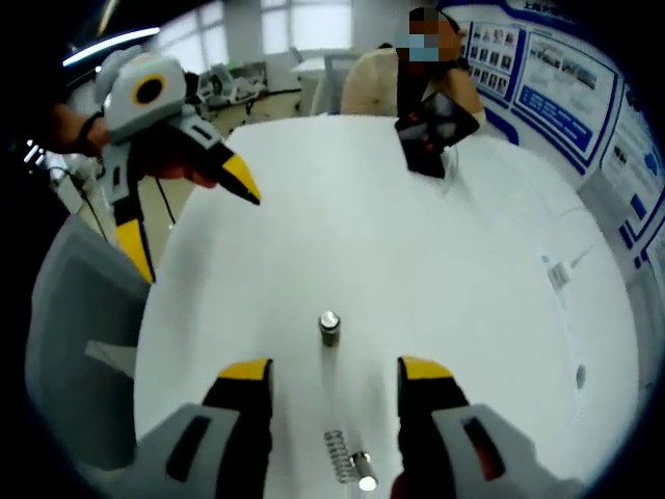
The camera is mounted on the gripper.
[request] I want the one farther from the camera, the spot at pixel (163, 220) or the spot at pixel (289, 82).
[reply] The spot at pixel (289, 82)
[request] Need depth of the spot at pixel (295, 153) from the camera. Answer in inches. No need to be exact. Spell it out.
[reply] Fourteen inches
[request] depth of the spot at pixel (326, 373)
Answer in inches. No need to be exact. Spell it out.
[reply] Seven inches
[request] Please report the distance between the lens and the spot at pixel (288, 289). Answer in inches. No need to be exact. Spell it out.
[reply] Eight inches
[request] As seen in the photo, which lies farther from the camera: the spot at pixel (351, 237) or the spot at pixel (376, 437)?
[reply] The spot at pixel (351, 237)
